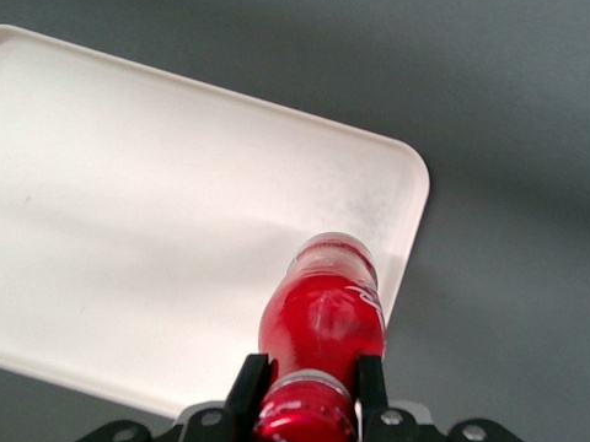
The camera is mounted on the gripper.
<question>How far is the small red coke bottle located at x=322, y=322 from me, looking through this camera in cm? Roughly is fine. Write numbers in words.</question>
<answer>sixteen centimetres</answer>
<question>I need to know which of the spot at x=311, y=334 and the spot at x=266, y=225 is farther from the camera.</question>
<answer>the spot at x=266, y=225</answer>
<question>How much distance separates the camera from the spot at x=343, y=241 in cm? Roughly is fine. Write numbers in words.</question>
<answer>twenty-five centimetres</answer>
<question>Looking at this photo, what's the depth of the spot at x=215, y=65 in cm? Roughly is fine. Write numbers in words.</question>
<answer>thirty-eight centimetres</answer>
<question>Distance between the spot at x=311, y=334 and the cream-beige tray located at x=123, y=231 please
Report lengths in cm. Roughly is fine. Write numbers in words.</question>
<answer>twenty-nine centimetres</answer>
